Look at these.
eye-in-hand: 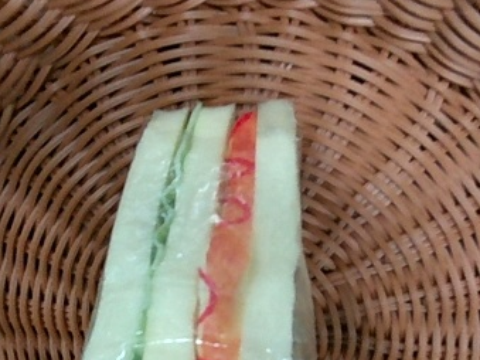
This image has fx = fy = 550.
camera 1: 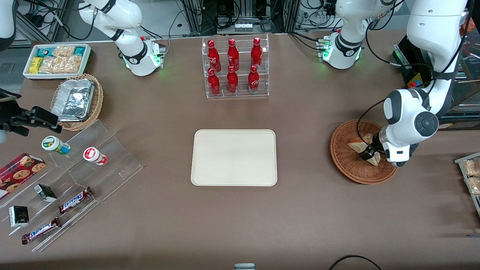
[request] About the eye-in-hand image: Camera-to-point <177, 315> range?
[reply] 5.0 inches
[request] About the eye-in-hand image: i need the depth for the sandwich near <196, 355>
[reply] 4.8 inches
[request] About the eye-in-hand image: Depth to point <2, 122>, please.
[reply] 7.7 inches
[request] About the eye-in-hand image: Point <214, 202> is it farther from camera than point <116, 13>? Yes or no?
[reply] no
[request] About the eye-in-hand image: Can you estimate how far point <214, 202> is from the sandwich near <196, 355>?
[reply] 1.6 inches
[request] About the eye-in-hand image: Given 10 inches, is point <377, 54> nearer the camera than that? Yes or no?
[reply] yes
